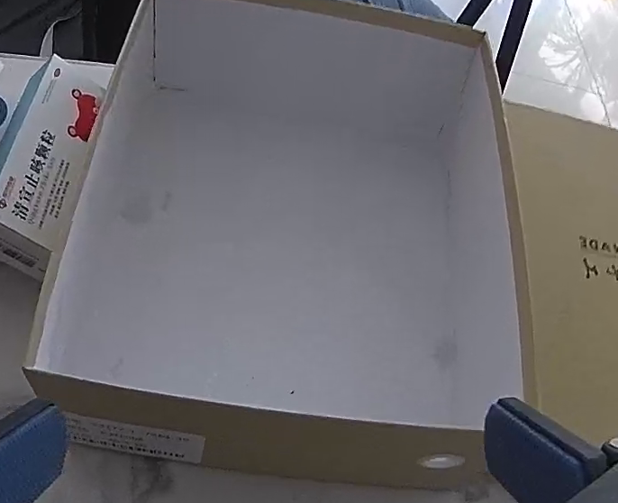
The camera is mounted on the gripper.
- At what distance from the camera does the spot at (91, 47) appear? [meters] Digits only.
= 0.925
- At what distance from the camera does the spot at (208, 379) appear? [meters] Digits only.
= 0.408
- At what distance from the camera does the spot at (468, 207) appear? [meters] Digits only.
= 0.462
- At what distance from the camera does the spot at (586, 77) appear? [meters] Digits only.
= 1.919
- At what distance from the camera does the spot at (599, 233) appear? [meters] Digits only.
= 0.478
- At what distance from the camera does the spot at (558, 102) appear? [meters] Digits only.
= 1.814
